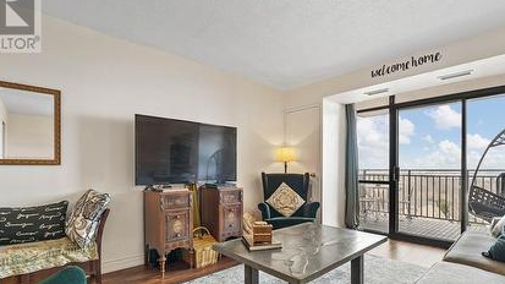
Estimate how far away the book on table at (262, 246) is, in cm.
194.0
